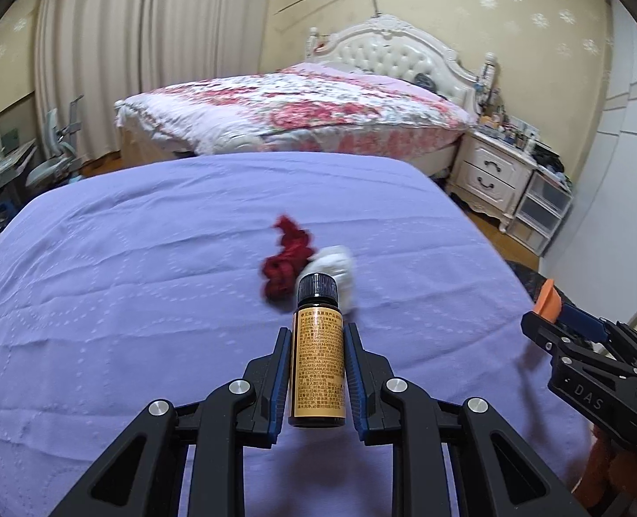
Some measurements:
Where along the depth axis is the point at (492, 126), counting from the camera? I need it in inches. Maybe 57.2 inches.
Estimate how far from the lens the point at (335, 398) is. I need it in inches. About 3.6 inches from the camera.
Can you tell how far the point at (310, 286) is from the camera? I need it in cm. Maybe 12.4 centimetres.
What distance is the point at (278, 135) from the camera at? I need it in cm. 56.0 centimetres from the camera.
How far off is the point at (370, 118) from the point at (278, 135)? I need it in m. Somewhere around 0.399 metres.
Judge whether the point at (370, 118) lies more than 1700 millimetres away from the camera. no
